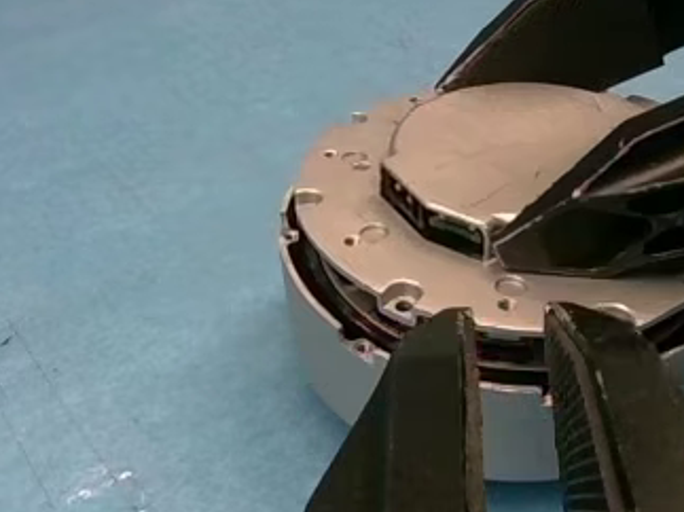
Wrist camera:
farther-by the point at (51,284) vs the motor housing at (339,360): 6.4 centimetres
far object the point at (610,246) vs the point at (223,53): The point at (223,53)
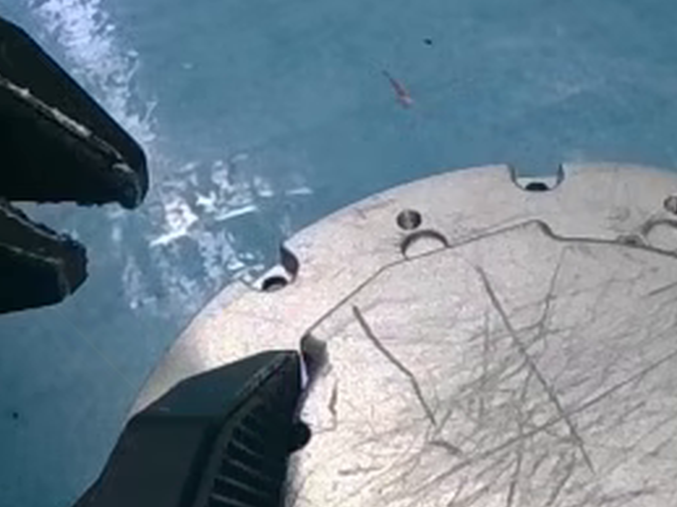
farther-by the point at (341,260) vs the point at (571,427): 2.4 centimetres
